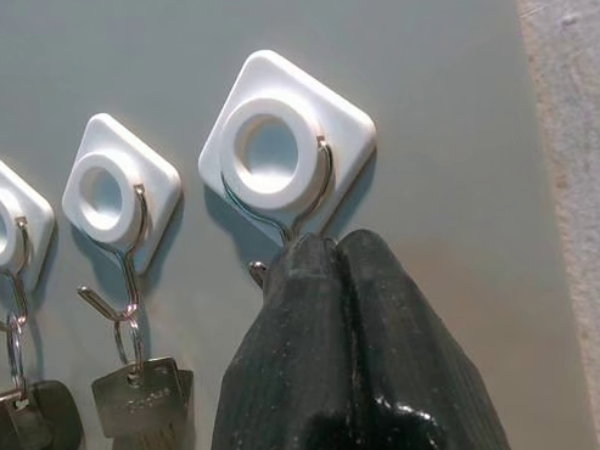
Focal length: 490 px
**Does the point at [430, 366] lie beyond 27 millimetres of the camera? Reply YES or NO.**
YES

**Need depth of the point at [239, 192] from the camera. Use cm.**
Close to 12.4 centimetres.

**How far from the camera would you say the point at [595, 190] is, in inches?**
3.8 inches from the camera.

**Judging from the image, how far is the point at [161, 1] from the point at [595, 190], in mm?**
~117 millimetres

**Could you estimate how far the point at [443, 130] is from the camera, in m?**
The depth is 0.105 metres.

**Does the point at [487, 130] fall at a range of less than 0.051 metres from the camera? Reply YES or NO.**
NO

